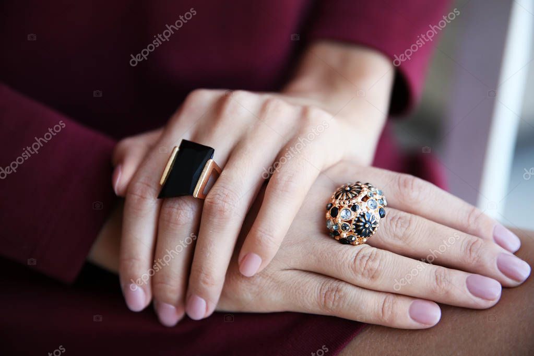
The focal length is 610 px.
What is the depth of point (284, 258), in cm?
22.6
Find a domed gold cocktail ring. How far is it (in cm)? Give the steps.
Location: (355, 212)
Edges: (335, 239), (374, 187)
Size in the image = sqrt((374 - 335)**2 + (239 - 187)**2) = 65 px
Physical size ~ 2.3 cm
Depth = focal length * physical size / size in the image = 610 * 2.3 / 65 = 21.6 cm
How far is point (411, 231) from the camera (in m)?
0.223
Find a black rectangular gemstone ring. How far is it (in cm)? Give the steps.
Location: (188, 170)
Edges: (161, 198), (209, 146)
Size in the image = sqrt((209 - 161)**2 + (198 - 146)**2) = 71 px
Physical size ~ 2.6 cm
Depth = focal length * physical size / size in the image = 610 * 2.6 / 71 = 22.3 cm
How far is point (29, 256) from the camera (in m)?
0.243
